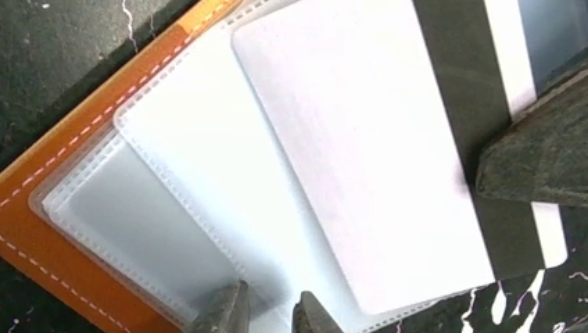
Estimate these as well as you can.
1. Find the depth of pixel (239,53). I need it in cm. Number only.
12.7
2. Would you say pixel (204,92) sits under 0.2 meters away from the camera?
yes
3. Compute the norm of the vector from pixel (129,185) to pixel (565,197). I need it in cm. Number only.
9.4
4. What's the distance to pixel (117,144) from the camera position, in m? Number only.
0.124
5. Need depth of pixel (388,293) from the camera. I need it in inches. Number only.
6.1
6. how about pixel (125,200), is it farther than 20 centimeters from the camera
no
